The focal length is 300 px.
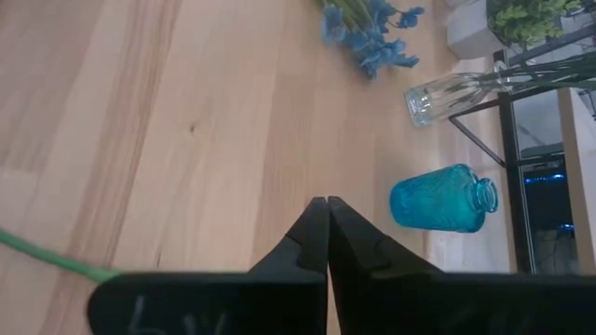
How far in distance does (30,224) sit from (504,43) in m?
0.604

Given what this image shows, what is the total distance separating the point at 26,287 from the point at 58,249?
2.1cm

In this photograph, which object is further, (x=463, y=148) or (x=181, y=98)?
(x=463, y=148)

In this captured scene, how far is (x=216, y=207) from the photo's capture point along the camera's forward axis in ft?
0.735

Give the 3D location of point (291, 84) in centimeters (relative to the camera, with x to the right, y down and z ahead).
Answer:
(-0.7, -8.0, 29.0)

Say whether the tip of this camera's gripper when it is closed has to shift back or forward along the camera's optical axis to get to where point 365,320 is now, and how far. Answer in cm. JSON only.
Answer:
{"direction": "back", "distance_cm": 4.5}

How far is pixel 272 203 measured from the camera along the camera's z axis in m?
0.253

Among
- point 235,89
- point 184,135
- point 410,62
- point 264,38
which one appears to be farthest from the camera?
point 410,62

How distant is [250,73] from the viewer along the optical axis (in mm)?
264

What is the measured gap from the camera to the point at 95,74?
0.192 meters

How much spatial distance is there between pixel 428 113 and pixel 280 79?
221 millimetres

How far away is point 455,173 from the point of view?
0.988 ft

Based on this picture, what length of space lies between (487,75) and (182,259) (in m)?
0.371

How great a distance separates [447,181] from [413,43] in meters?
0.248

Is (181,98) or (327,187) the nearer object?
(181,98)

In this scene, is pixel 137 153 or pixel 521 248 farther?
pixel 521 248

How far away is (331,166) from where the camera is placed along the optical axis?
0.989 feet

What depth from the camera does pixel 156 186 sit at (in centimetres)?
20.2

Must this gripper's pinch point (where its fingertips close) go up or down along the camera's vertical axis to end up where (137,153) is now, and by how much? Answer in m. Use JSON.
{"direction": "up", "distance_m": 0.028}

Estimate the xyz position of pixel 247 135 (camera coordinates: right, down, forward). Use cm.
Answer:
(-4.2, -2.6, 25.0)

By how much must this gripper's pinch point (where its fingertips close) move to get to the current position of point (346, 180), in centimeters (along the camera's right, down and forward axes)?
(4.0, -0.5, 20.2)

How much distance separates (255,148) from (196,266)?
0.102m

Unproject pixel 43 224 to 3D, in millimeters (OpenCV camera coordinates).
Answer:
(-140, 31, 164)

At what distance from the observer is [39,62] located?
0.177 m

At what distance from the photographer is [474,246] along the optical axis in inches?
17.68

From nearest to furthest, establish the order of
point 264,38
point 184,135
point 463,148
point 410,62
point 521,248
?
1. point 184,135
2. point 264,38
3. point 410,62
4. point 463,148
5. point 521,248

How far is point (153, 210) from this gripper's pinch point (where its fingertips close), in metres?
0.138
